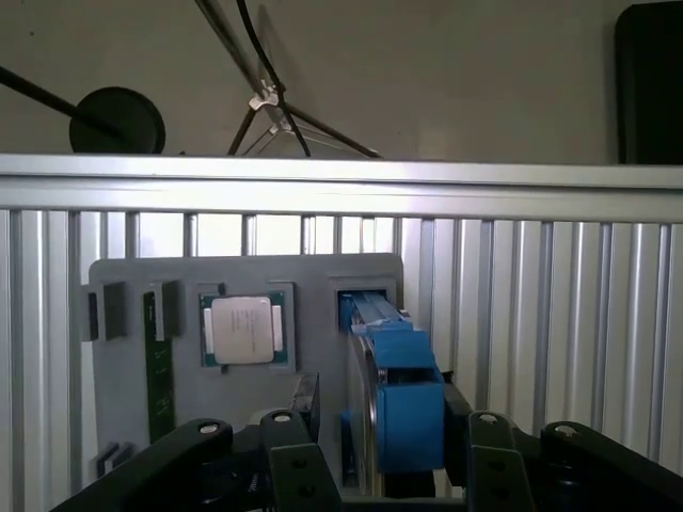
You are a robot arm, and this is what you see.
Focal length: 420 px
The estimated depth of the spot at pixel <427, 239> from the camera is 28.2 centimeters.
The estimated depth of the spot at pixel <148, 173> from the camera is 28.0 centimeters.
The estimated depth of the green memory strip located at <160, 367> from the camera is 26.1 centimeters.
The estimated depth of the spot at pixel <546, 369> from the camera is 28.3 centimeters.
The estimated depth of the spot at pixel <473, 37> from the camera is 108.9 centimeters.
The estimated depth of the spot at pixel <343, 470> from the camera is 26.9 centimeters.
